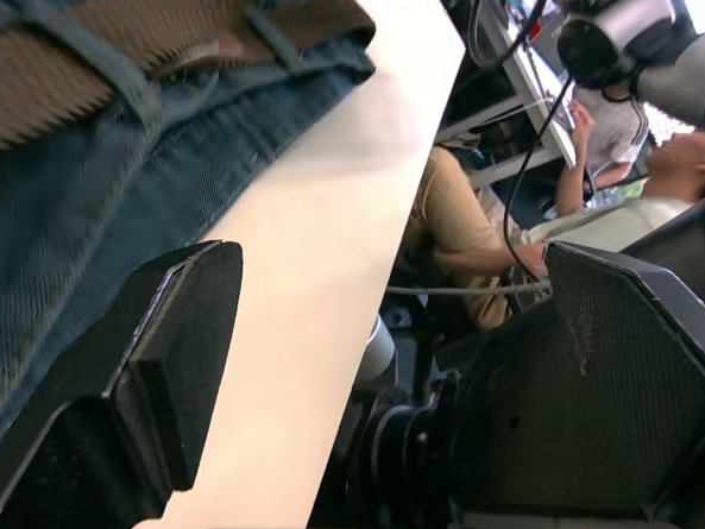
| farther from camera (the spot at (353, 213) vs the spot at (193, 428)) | the spot at (353, 213) |
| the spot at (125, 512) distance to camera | 7 cm |
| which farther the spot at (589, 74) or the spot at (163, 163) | the spot at (589, 74) |
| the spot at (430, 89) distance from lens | 51 cm |
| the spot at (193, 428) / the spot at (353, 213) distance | 27 cm |
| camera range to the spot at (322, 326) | 27 cm |
